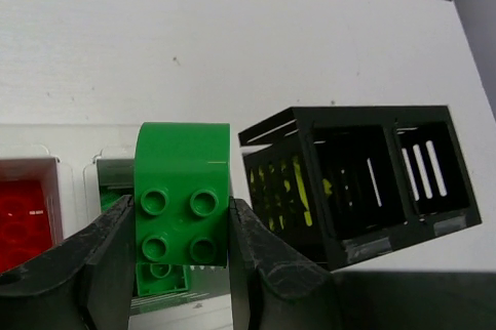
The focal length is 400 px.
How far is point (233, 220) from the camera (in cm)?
11.9
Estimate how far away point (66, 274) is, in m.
0.078
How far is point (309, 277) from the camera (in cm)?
7.6
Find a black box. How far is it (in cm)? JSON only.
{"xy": [354, 183], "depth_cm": 32.6}
